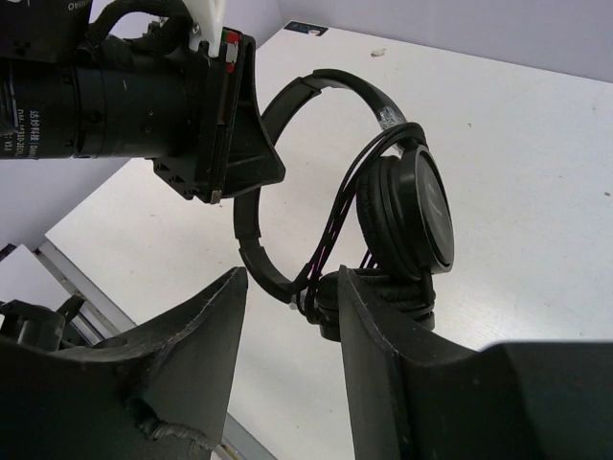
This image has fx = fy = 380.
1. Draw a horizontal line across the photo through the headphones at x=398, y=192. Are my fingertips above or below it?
below
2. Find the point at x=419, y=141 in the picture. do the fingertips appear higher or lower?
lower
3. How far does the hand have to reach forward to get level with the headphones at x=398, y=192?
approx. 5.2 centimeters
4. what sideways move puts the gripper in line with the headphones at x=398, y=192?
right: 5.1 centimeters
